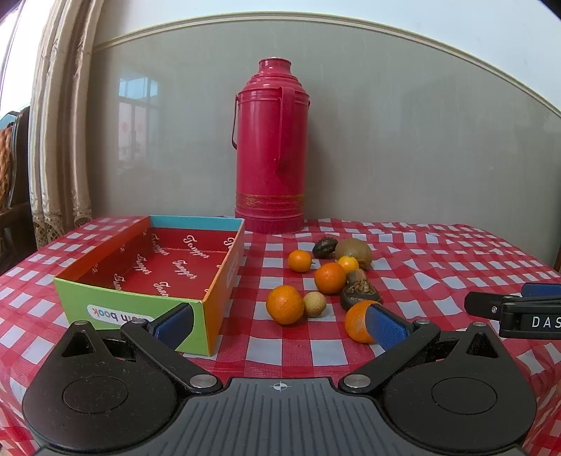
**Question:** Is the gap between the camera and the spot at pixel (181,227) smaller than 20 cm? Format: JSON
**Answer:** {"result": false}

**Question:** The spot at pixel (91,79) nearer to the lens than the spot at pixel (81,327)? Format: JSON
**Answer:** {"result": false}

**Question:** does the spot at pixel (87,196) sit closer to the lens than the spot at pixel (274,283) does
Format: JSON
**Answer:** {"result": false}

